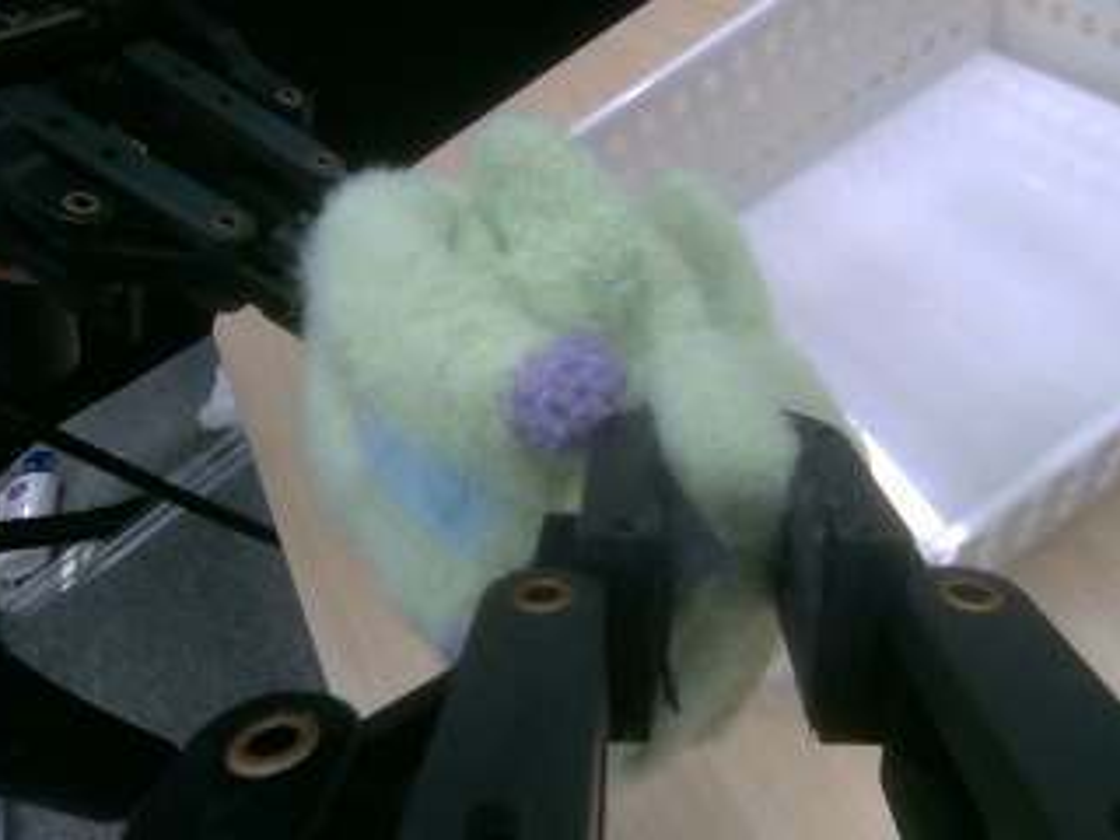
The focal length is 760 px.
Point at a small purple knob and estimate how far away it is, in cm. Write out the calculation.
Position in the image: (565, 386)
Edges: (518, 434), (607, 345)
Span in the image = √((607 − 518)² + (434 − 345)²) = 126 px
True span ≈ 1.5 cm
Depth = focal length × true span ÷ span in the image = 760 × 1.5 ÷ 126 = 9.0 cm
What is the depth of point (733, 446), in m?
0.08
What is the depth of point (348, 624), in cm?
30.5
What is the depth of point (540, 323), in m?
0.10
